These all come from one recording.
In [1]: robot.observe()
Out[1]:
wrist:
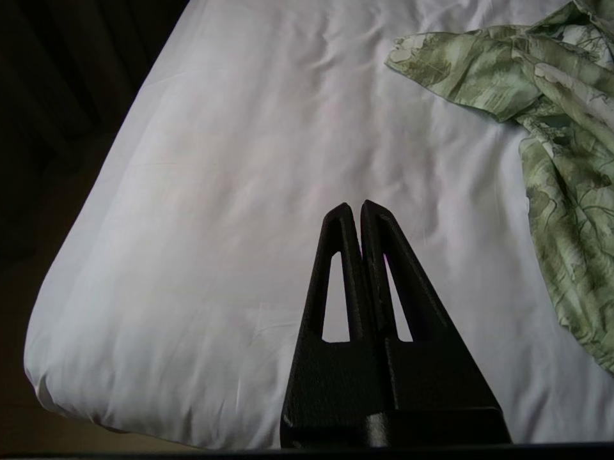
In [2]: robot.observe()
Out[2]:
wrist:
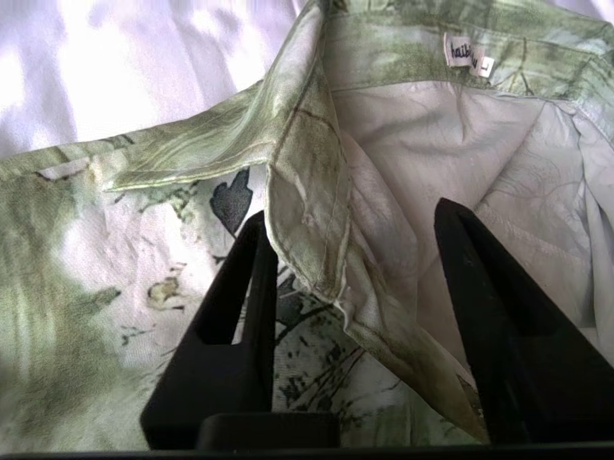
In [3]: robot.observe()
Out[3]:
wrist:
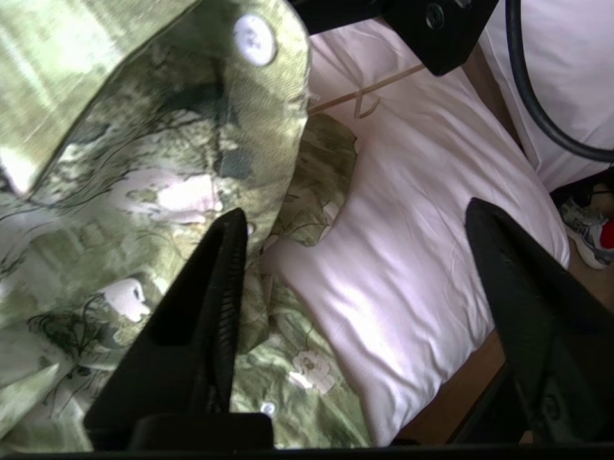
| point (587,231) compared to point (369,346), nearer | point (369,346) |
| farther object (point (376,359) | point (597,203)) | point (597,203) |
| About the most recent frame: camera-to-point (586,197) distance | 1.346 metres |
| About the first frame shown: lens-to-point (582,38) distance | 0.494 metres |
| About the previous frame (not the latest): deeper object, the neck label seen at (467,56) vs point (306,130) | the neck label seen at (467,56) |
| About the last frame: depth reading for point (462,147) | 0.496 metres |
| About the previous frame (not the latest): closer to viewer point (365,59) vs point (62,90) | point (62,90) |
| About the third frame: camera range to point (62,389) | 0.302 metres |
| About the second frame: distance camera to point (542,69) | 0.242 metres |
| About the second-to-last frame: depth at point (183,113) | 0.165 metres |
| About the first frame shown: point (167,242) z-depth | 0.363 metres |
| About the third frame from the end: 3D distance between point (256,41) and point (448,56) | 0.256 metres |
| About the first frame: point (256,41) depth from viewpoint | 0.572 metres |
